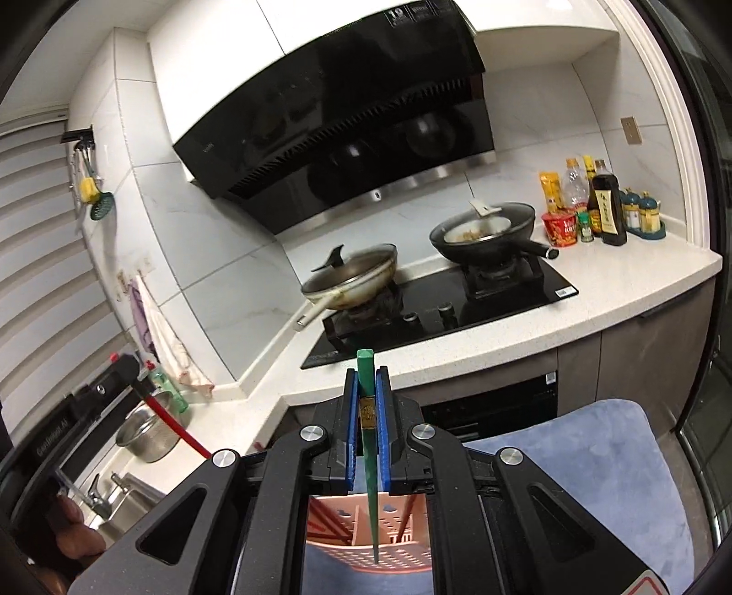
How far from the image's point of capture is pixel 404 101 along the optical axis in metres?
0.631

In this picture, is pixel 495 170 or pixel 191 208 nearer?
pixel 191 208

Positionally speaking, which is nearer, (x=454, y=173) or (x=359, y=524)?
(x=359, y=524)

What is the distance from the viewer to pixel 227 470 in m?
0.056

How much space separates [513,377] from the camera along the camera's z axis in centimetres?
55.8

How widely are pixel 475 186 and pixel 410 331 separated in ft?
1.990

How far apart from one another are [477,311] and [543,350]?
20.6 centimetres

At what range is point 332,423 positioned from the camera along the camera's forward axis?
85 mm

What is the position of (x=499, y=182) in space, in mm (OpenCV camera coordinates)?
(482, -458, 889)

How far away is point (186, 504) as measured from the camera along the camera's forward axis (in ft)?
0.143

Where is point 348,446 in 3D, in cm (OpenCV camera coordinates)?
(-0.6, 4.0, 7.5)

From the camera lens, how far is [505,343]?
20.77 inches

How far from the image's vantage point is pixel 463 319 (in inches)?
26.35

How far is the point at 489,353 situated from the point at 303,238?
883 mm

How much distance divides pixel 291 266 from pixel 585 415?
1156 millimetres

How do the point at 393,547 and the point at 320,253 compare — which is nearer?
the point at 393,547

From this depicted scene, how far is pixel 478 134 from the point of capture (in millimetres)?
735
